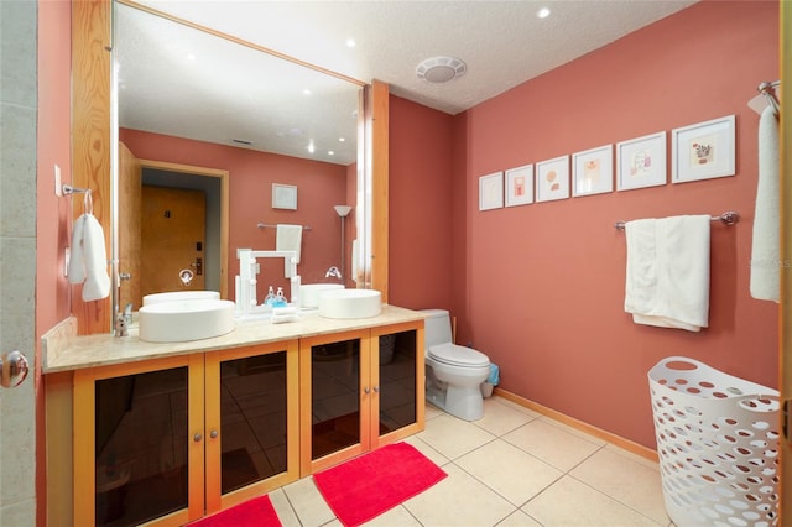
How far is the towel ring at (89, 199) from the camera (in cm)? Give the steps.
Edge pixels: (87, 188), (89, 214)
Actual span ≈ 11.6 cm
Span in the image = √((89 − 87)² + (214 − 188)²) = 26 px
Focal length ≈ 330 px
Depth = focal length × actual span / span in the image = 330 × 11.6 / 26 = 147.2 cm
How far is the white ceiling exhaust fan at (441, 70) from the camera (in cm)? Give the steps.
Edge pixels: (416, 70), (466, 70)
Actual span ≈ 34.9 cm
Span in the image = 466 − 416 = 50 px
Depth = focal length × actual span / span in the image = 330 × 34.9 / 50 = 230.3 cm
